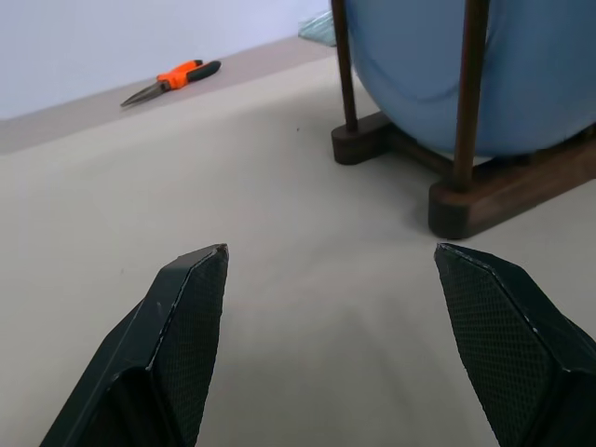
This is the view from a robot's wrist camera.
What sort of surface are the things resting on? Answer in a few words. A plain, pale flat surface
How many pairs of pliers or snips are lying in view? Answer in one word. One
Depth of the rack near (x=466, y=200) from the viewer, in centimetres? 15.7 centimeters.
Which is the more distant of the surface at (x=283, y=303) and the surface at (x=549, y=200)? The surface at (x=549, y=200).
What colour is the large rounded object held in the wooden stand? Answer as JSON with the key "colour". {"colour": "blue"}
